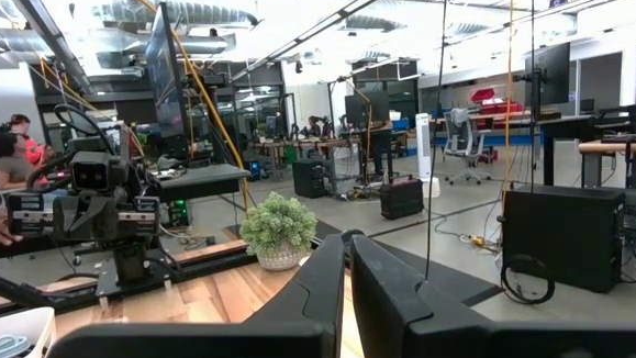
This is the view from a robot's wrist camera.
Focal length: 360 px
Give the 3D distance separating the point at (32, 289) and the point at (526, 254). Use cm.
257.9 cm
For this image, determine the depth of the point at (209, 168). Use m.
1.351 m
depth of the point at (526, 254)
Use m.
2.341 m
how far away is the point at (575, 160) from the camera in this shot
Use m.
3.398 m
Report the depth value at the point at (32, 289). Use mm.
610 mm
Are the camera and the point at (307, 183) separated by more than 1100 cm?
no
